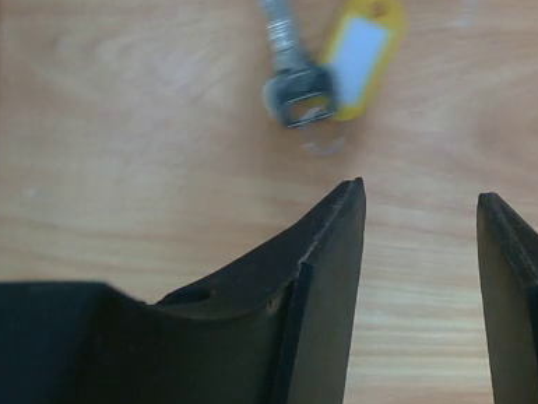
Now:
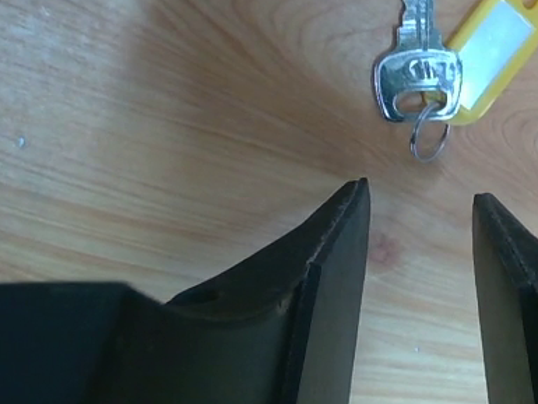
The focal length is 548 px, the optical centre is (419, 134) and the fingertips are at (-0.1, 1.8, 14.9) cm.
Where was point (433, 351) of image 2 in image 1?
[396, 313]
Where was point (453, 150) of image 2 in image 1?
[350, 140]
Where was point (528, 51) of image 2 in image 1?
[392, 49]
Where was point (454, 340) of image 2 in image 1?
[410, 300]
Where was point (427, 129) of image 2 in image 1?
[322, 128]
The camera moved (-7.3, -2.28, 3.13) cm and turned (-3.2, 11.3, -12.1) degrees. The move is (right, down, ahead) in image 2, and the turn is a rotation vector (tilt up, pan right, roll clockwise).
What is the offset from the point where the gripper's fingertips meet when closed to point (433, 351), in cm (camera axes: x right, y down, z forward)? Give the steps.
Same point in image 1: (396, 313)
Lens distortion: small
Corrected for the turn = (396, 313) rotated by (3.2, -11.3, 12.1) degrees = (252, 265)
Disparity in x = 252 - 433 = -181 px
Pixels from centre = 252 - 419 = -167 px
Depth = (focal length · move right - pixels from centre · move ahead) / disparity = (548 · (-7.3) - (-167) · 3.13) / (-181) = (-4000.4 - (-522.71)) / (-181) = -3477.69 / (-181) = 19.2 cm
Right of the camera = (x - centre x) · depth / focal length = (433 - 419) · 19.2 / 548 = 0.5 cm
Down from the camera = (y - centre y) · depth / focal length = (351 - 134) · 19.2 / 548 = 7.6 cm
From the fingertips = (right, down, depth) - fingertips = (0.5, 7.6, 19.2) - (-0.1, 1.8, 14.9) = (0.6, 5.8, 4.3) cm
Between the fingers? no
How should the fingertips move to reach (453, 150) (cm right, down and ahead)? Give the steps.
Same point in image 1: (350, 140)
Lens distortion: small
Corrected for the turn = (350, 140) rotated by (3.2, -11.3, 12.1) degrees = (240, 82)
Disparity in x = 240 - 453 = -213 px
Pixels from centre = 240 - 419 = -179 px
Depth = (focal length · move right - pixels from centre · move ahead) / disparity = (548 · (-7.3) - (-179) · 3.13) / (-213) = (-4000.4 - (-560.27)) / (-213) = -3440.13 / (-213) = 16.2 cm
Right of the camera = (x - centre x) · depth / focal length = (453 - 419) · 16.2 / 548 = 1.0 cm
Down from the camera = (y - centre y) · depth / focal length = (150 - 134) · 16.2 / 548 = 0.5 cm
From the fingertips = (right, down, depth) - fingertips = (1.0, 0.5, 16.2) - (-0.1, 1.8, 14.9) = (1.1, -1.3, 1.3) cm
Between the fingers? no
